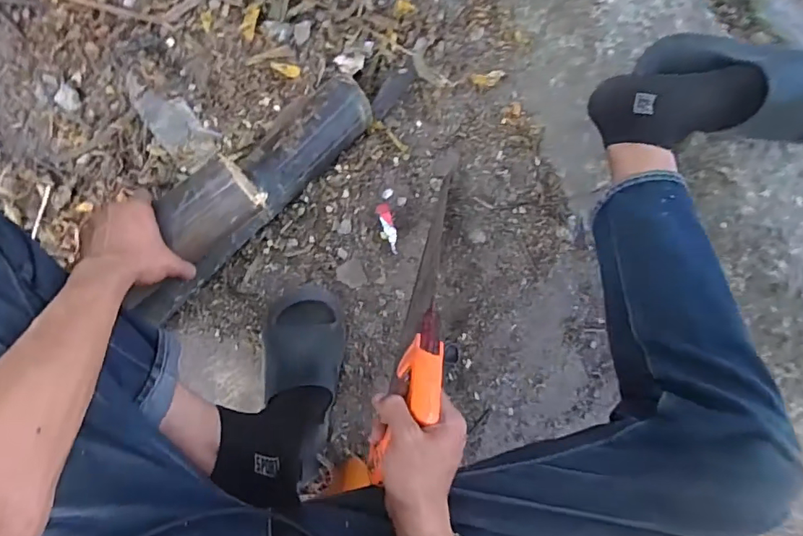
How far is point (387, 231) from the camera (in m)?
0.78
